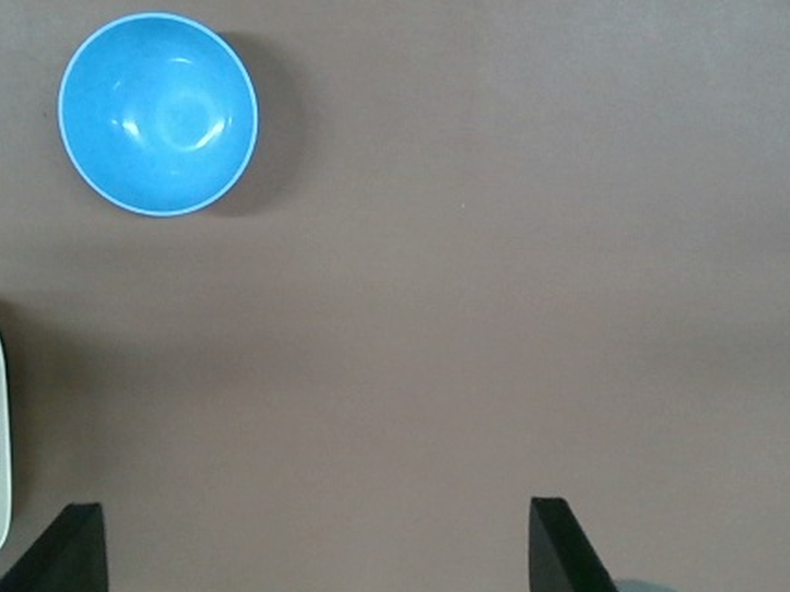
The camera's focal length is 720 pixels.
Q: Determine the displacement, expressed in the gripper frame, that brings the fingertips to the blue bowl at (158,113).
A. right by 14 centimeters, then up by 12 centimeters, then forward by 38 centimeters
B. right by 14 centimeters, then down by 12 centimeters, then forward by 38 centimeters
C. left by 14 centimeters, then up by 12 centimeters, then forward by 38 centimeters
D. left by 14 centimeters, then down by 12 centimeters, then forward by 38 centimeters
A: C
